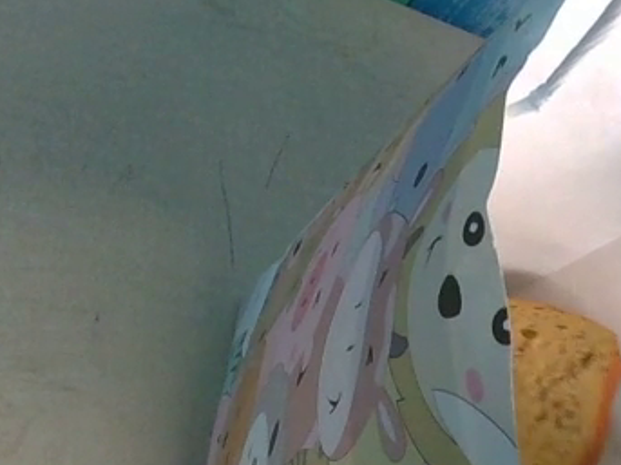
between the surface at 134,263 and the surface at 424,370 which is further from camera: surface at 134,263
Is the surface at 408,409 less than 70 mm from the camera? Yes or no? No
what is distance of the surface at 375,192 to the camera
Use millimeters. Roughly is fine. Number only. 189
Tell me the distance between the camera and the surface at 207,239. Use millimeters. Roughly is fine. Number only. 384
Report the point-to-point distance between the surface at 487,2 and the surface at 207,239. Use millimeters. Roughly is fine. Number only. 312
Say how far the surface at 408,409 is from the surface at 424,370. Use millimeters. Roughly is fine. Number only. 9
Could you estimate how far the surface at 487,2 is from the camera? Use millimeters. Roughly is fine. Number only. 547
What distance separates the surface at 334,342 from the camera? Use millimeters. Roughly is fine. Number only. 167
